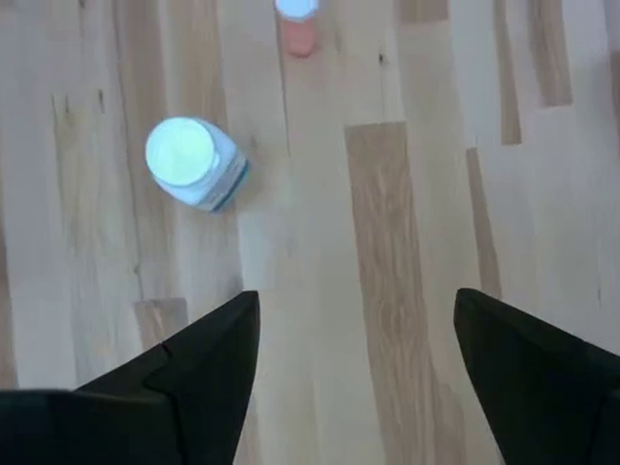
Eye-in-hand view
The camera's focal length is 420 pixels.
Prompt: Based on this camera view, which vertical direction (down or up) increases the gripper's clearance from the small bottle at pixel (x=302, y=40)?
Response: Down

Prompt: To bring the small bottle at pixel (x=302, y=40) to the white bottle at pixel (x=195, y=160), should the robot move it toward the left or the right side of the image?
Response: Left

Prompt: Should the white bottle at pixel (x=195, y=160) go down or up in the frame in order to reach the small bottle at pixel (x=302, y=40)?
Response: Up

